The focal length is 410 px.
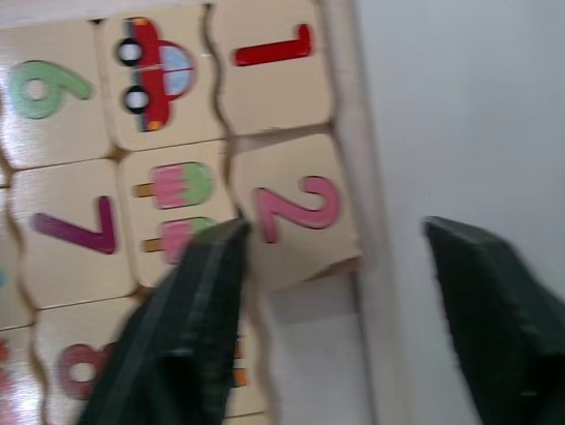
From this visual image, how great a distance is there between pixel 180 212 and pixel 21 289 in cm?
4.5

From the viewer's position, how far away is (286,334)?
108 millimetres

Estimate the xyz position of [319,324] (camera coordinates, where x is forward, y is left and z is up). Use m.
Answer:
(0.108, -0.010, -0.030)

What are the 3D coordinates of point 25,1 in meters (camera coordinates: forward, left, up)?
(0.106, 0.066, 0.055)

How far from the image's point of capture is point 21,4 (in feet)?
0.347

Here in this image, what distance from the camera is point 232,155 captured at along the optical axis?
0.105m

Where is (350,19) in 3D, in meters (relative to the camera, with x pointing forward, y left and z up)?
(0.106, -0.018, 0.051)

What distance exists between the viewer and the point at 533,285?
0.230 ft

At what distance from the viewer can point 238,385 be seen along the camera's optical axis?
107mm

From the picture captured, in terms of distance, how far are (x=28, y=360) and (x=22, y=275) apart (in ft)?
0.072

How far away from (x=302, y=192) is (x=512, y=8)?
0.076m

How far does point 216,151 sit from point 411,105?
5.3 centimetres

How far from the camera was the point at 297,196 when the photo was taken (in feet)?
0.345

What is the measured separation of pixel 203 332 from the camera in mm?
68

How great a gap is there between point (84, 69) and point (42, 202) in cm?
3.5

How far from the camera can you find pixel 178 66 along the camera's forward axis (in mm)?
103

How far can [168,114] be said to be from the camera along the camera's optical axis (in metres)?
0.103

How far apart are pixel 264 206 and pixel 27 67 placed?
70 millimetres
